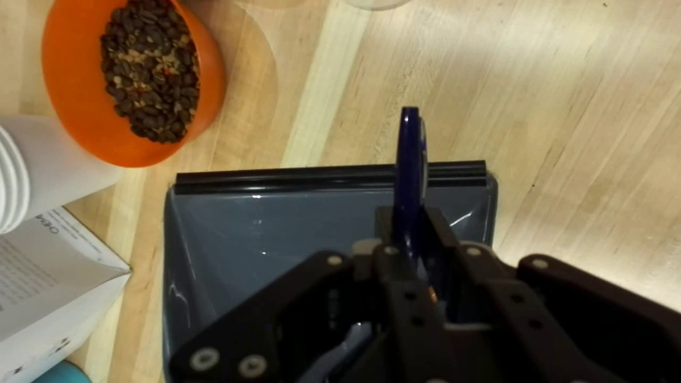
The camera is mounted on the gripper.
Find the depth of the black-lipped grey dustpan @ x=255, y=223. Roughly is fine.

Maybe 11 in.

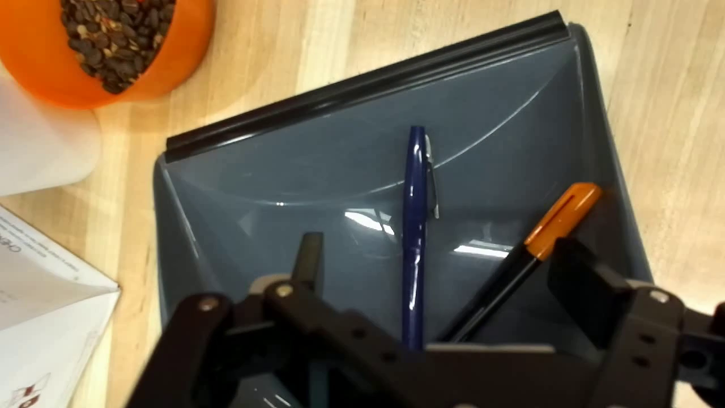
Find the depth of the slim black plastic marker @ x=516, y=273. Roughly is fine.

Maybe 8 in.

